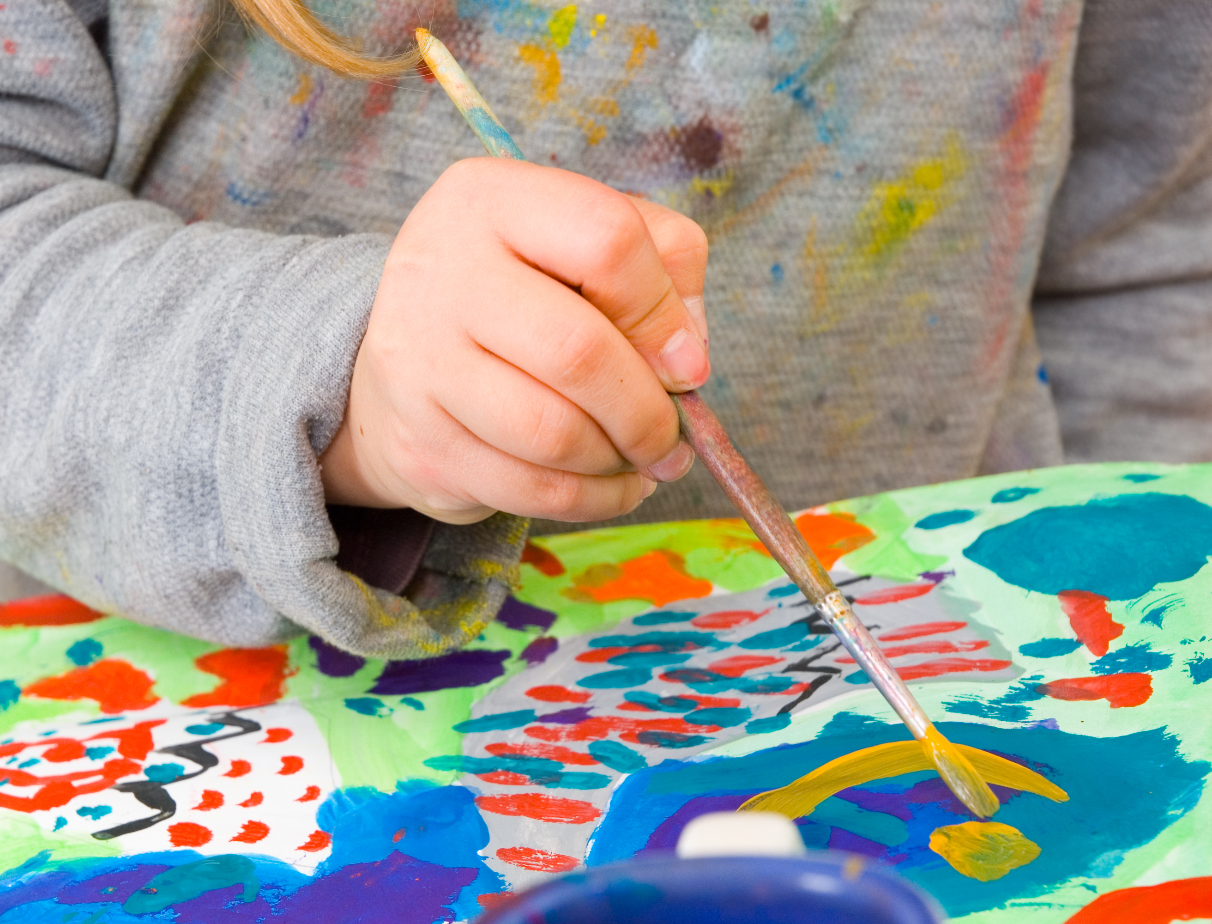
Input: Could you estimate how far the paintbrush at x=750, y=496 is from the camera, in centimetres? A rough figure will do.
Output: I'd estimate 30 cm.
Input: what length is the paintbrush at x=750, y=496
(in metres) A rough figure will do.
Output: It's 0.17 m long.
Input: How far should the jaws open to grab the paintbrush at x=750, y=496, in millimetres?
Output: 6 mm, roughly.
